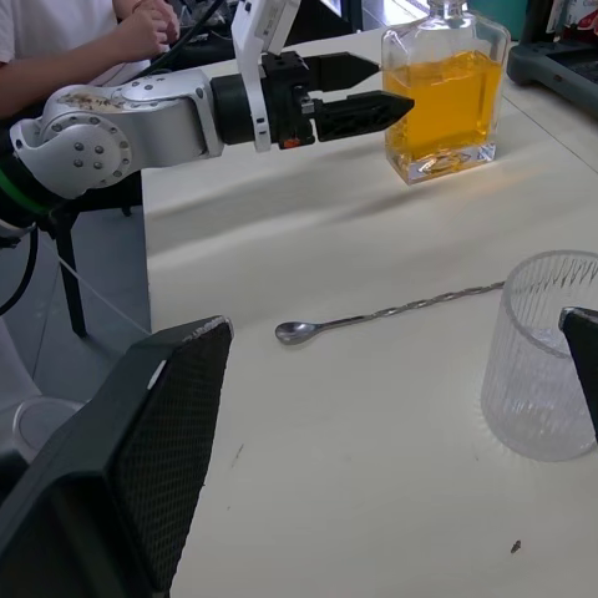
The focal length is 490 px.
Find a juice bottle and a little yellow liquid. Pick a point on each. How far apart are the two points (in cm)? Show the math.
Juice bottle: at (441, 59), depth ≈ 37.5 cm
Little yellow liquid: at (444, 133), depth ≈ 41.2 cm
Difference in the image plane ≈ 4.7 cm
Depth difference = 41.2 - 37.5 = 3.7 cm
Distance = sqrt(difference in the image plane^2 + depth difference^2) = sqrt(4.7^2 + 3.7^2) = 6.0 cm
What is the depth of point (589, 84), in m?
0.46
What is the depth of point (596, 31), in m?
0.52
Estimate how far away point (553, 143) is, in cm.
46.5
